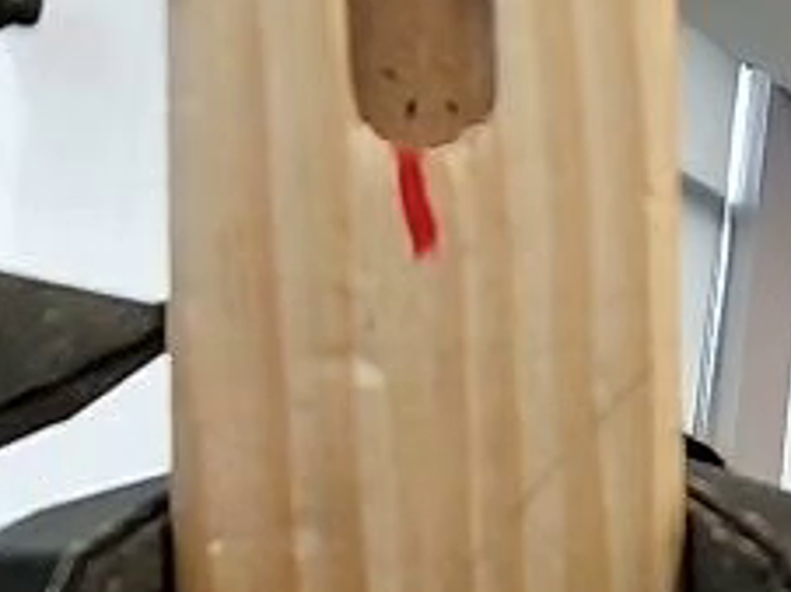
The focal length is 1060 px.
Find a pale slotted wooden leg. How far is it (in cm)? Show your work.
Position in the image: (425, 397)
Opposite edges: (176, 367), (673, 361)
Size in pixels = √((673 − 176)² + (367 − 361)²) = 497 px
Real size ≈ 3.8 cm
Distance = focal length × real size / size in pixels = 1060 × 3.8 / 497 = 8.1 cm
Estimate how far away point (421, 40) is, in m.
0.088
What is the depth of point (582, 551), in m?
0.082
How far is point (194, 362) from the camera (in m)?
0.081
